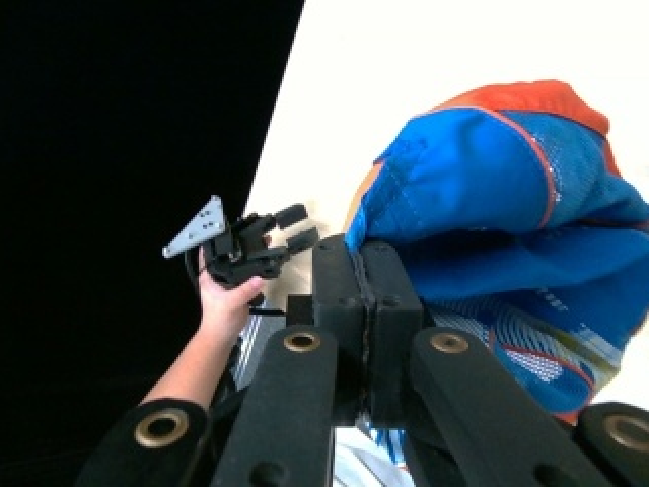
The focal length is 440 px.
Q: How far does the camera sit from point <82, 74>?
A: 1053 mm.
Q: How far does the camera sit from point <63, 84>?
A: 1038 mm.
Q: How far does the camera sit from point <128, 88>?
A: 1124 mm.
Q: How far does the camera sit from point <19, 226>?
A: 1083 mm.
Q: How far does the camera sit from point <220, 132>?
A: 1306 mm.
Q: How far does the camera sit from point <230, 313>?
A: 527 mm.
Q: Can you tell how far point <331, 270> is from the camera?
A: 95 mm.
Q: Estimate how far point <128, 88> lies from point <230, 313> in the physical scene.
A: 865 mm.
